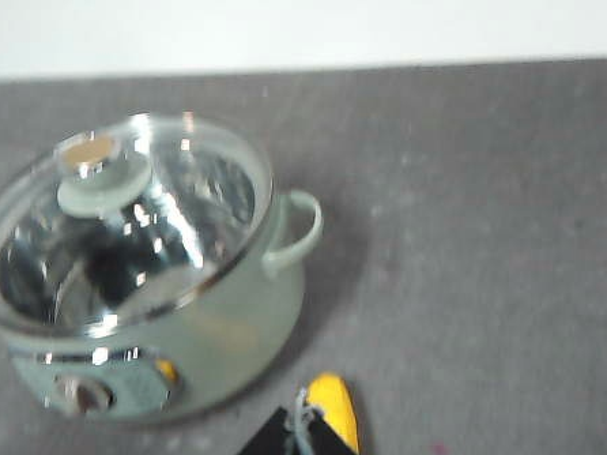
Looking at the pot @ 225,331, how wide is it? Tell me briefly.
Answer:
From the image, the width of the pot @ 225,331 is estimated at 23 cm.
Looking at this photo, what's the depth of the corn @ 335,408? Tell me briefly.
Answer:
The estimated depth of the corn @ 335,408 from the camera is 44 cm.
